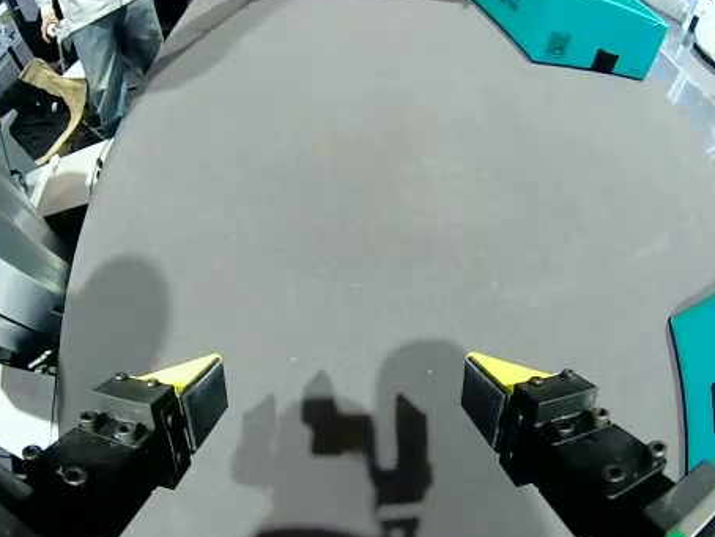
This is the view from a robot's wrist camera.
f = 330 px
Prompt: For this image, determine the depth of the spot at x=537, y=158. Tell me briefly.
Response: 0.304 m, roughly.

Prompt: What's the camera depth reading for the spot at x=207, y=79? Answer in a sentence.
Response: It's about 0.382 m away.

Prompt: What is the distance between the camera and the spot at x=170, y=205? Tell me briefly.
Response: Roughly 0.295 m.

